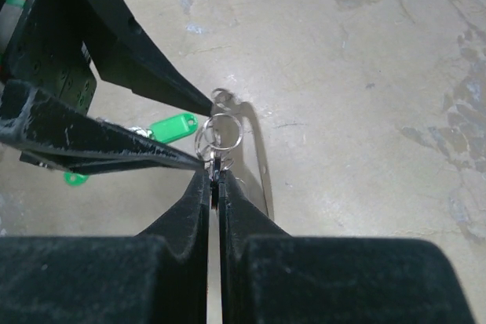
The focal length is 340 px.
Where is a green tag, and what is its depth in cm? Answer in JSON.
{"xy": [173, 128], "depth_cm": 31.9}
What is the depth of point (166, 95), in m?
0.203
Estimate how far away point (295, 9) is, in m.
0.375
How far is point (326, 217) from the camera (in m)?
0.297
